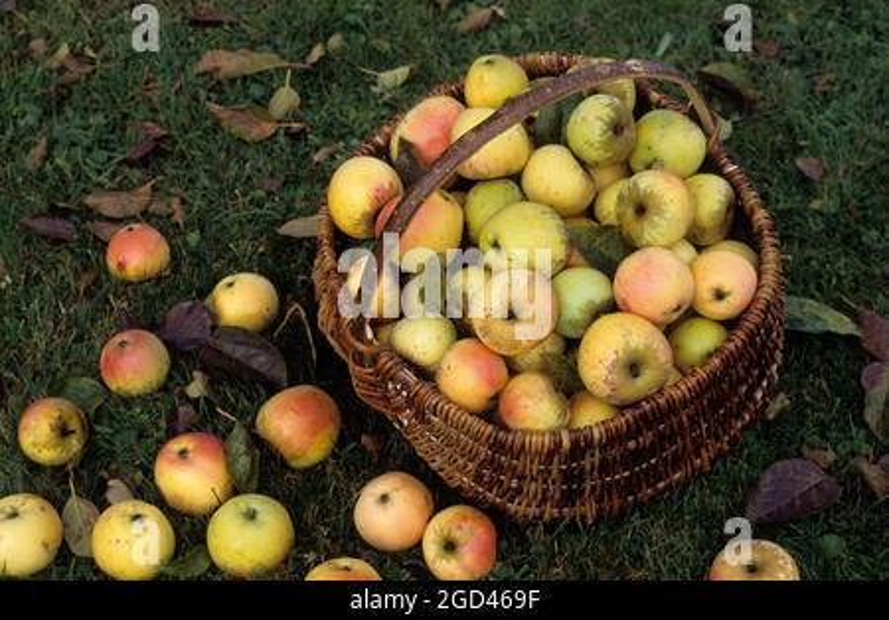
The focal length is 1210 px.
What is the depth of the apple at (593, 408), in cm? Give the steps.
Endpoints: (569, 410), (617, 410)
Actual size ≈ 10.5 cm
Size in pixels = 617 − 569 = 48 px
Depth = focal length × actual size / size in pixels = 1210 × 10.5 / 48 = 264.7 cm
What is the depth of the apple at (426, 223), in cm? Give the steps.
Endpoints: (375, 222), (464, 222)
Actual size ≈ 21.1 cm
Size in pixels = 464 − 375 = 89 px
Depth = focal length × actual size / size in pixels = 1210 × 21.1 / 89 = 286.9 cm
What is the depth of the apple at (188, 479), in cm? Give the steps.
Endpoints: (193, 432), (193, 515)
Actual size ≈ 19.0 cm
Size in pixels = 515 − 432 = 83 px
Depth = focal length × actual size / size in pixels = 1210 × 19.0 / 83 = 277.0 cm
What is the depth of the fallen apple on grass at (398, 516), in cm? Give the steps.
Endpoints: (353, 510), (434, 510)
Actual size ≈ 17.9 cm
Size in pixels = 434 − 353 = 81 px
Depth = focal length × actual size / size in pixels = 1210 × 17.9 / 81 = 267.4 cm
